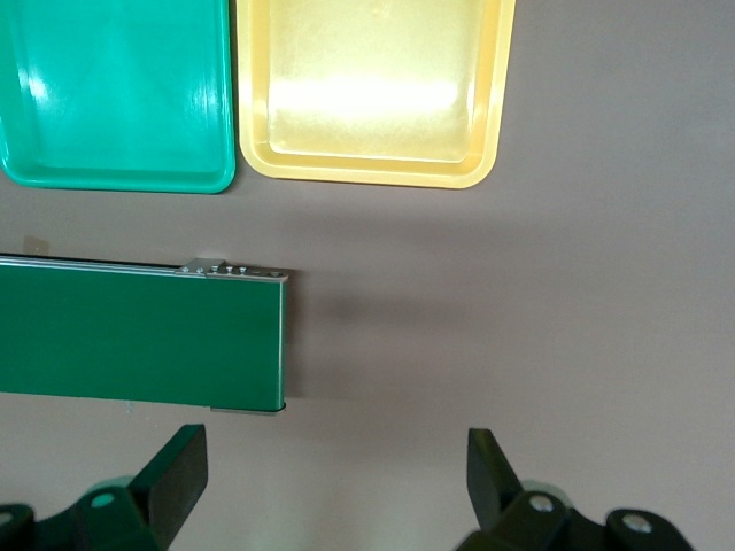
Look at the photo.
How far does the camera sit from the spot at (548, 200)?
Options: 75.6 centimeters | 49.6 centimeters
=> 49.6 centimeters
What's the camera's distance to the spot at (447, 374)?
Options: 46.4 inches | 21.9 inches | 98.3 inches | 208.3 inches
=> 21.9 inches
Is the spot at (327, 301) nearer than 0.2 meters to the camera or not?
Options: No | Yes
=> No
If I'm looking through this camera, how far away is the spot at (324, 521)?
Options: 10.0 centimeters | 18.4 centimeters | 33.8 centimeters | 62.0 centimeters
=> 62.0 centimeters
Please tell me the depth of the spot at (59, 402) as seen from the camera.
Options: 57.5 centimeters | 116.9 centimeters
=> 57.5 centimeters
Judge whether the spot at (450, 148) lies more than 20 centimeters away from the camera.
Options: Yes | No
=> Yes
